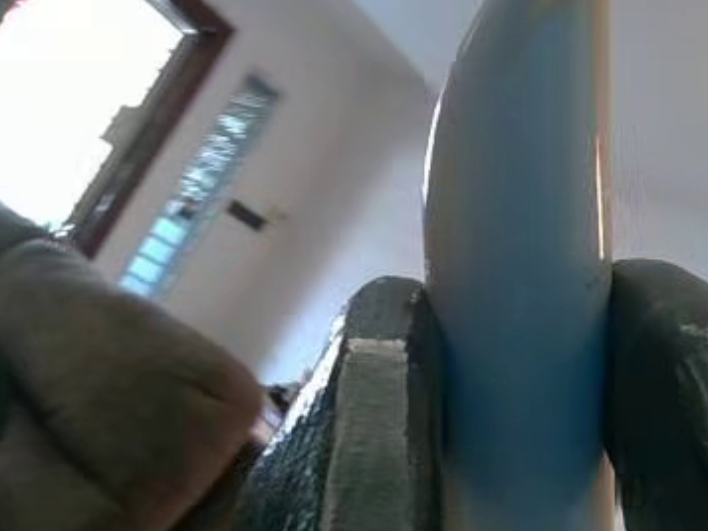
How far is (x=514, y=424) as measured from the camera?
8.9 centimetres

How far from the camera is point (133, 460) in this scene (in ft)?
2.978

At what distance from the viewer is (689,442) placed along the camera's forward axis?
0.062 m

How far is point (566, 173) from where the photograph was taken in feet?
0.267

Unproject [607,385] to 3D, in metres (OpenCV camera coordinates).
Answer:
(0.028, 0.013, 0.088)

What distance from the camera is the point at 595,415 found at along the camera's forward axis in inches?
3.51

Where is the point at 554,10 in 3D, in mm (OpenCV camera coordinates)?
(19, -25, 77)

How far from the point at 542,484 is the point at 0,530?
935 millimetres

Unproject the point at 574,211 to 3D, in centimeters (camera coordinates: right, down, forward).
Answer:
(2.3, -0.6, 8.3)

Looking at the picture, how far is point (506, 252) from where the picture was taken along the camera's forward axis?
84 mm

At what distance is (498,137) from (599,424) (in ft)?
0.114

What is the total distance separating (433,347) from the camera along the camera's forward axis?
0.086 m

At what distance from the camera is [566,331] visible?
3.38 inches

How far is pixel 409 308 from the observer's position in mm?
86
